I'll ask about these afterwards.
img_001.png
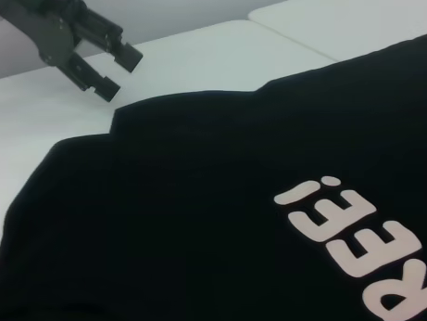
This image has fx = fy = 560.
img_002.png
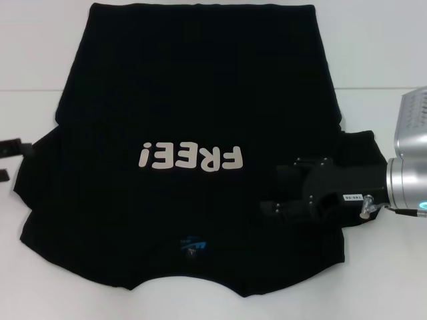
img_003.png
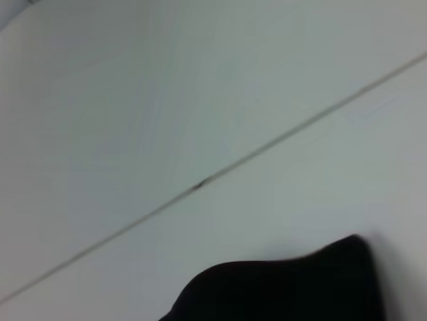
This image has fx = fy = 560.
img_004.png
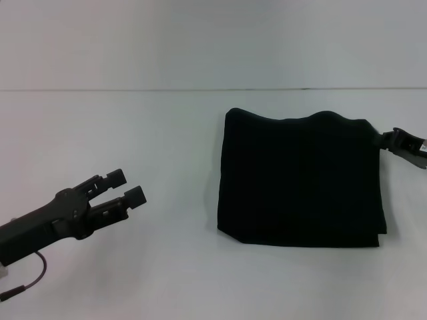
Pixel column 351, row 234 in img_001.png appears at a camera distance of 37.4 centimetres.
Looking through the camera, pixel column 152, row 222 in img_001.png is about 40.2 centimetres away.
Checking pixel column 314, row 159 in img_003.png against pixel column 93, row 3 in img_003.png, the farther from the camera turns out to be pixel column 93, row 3 in img_003.png.
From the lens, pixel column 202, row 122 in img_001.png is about 51.6 centimetres away.
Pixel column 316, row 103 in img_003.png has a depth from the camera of 33.3 centimetres.
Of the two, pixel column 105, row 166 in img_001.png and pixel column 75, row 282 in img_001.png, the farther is pixel column 105, row 166 in img_001.png.
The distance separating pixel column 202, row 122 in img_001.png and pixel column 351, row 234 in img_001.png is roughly 19.3 centimetres.
